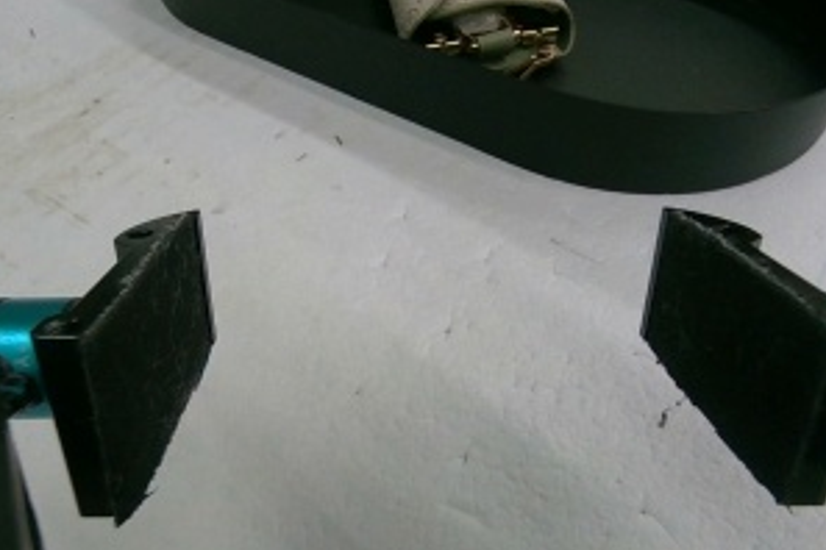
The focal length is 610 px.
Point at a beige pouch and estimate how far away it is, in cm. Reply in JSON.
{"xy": [476, 4], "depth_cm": 20.4}
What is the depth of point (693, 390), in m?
0.097
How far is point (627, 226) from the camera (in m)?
0.172
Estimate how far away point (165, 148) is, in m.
0.202
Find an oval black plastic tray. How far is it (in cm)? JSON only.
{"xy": [693, 93], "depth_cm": 21.1}
